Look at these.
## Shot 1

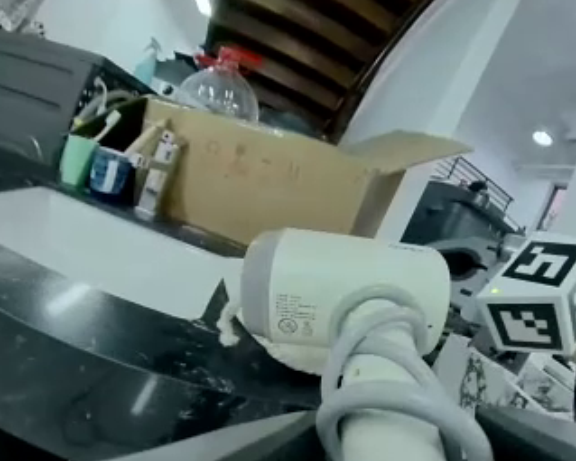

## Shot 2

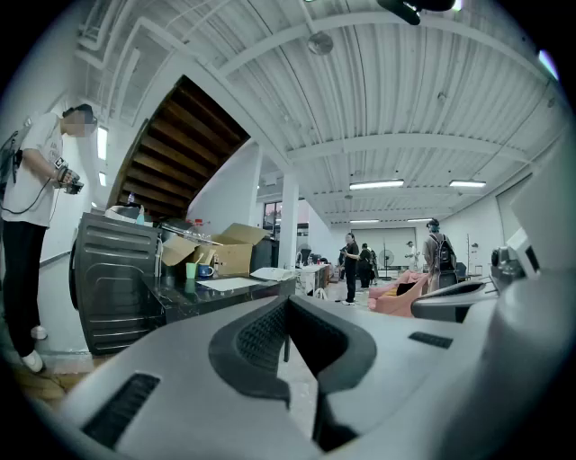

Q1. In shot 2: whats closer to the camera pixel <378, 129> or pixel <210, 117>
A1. pixel <210, 117>

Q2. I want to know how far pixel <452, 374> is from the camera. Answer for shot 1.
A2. about 0.640 m

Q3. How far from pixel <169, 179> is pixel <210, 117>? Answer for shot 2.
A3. about 1.210 m

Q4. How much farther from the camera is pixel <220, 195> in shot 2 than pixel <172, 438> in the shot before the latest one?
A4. 1.849 m

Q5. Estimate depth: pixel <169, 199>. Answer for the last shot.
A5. about 1.941 m

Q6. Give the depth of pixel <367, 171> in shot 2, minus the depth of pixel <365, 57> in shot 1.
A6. 0.715 m

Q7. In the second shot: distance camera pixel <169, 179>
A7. about 1.726 m

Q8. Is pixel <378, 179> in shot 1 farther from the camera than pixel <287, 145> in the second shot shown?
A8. no

